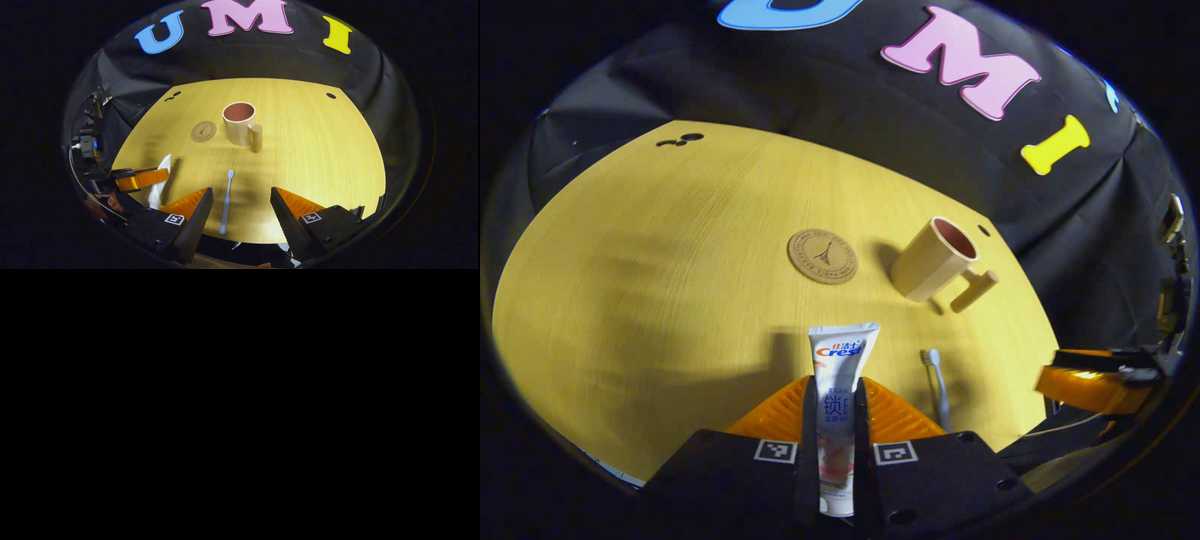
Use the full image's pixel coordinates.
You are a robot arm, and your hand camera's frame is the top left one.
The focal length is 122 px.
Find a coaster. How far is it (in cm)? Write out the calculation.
Pixel: (203, 132)
Edges: (190, 138), (216, 124)
Size in the image = sqrt((216 - 190)**2 + (138 - 124)**2) = 30 px
Real size ~ 9.3 cm
Depth = focal length * real size / size in the image = 122 * 9.3 / 30 = 37.8 cm
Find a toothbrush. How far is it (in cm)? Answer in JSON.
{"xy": [226, 202], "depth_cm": 22.9}
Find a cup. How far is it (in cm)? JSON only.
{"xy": [241, 123], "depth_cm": 24.9}
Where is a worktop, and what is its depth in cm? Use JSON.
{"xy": [318, 149], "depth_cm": 28.2}
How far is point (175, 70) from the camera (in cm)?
54.0
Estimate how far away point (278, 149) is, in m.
0.301
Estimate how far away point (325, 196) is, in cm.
19.8
